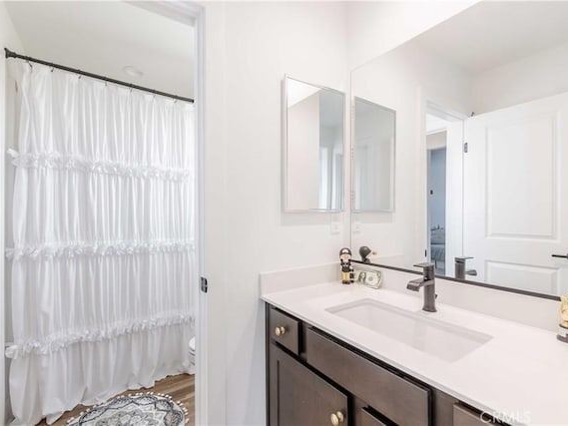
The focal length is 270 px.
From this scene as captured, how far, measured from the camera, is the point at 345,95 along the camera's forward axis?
1574 millimetres

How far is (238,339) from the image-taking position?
47.9 inches

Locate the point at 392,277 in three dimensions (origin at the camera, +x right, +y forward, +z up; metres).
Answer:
(0.53, 1.35, -0.32)

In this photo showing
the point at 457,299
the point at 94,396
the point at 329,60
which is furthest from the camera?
the point at 94,396

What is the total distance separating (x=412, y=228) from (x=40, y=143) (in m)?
2.18

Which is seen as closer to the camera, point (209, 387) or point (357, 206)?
point (209, 387)

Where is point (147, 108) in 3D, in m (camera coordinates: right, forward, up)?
(-1.03, 2.02, 0.79)

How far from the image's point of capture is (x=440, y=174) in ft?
4.06

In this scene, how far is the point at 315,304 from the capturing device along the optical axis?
1.14 meters

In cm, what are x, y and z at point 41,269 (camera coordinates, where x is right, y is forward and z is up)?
(-147, 161, -34)

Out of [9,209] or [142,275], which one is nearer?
[9,209]

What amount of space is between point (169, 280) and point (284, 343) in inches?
52.7

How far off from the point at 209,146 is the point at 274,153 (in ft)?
1.05

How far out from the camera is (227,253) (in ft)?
3.90

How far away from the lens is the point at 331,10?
153cm

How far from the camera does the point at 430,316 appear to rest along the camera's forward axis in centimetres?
102

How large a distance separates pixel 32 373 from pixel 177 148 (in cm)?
172

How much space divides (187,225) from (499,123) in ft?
6.65

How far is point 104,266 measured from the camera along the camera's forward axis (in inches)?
72.3

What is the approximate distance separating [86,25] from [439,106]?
1999 millimetres

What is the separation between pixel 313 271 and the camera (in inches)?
56.5

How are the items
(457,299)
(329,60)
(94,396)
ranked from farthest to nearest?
(94,396) → (329,60) → (457,299)

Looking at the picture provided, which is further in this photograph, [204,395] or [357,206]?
[357,206]
